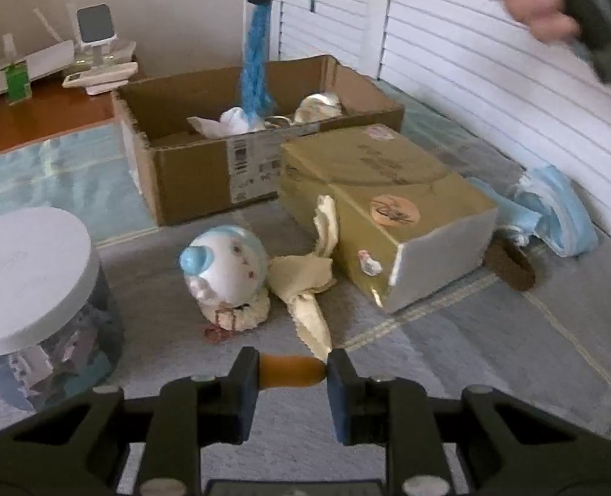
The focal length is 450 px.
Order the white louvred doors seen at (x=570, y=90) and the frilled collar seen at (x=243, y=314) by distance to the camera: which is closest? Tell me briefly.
The frilled collar, by the look of it.
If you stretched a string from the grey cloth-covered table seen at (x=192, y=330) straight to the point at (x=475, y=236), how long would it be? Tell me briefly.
Around 187 mm.
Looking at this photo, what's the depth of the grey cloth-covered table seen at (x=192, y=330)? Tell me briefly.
Close to 259 mm.
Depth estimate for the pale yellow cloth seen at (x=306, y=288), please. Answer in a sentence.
It's 268 mm away.
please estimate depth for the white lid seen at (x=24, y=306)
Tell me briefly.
Approximately 176 mm.
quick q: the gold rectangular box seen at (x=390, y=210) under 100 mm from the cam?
no
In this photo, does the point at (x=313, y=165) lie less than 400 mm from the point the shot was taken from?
yes
